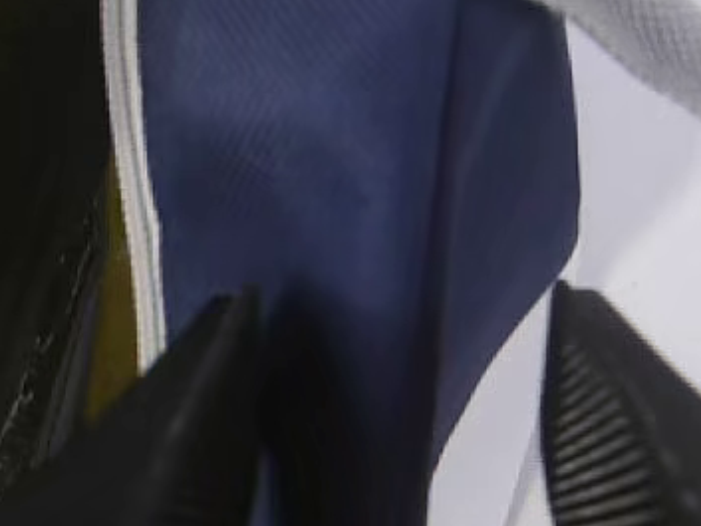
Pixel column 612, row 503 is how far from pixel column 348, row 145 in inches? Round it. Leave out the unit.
2
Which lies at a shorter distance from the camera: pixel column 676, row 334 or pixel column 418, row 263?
pixel column 418, row 263
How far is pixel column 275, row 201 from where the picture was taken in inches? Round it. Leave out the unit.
5
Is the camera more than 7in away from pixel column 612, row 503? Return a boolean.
false
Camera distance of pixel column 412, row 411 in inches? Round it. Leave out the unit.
4
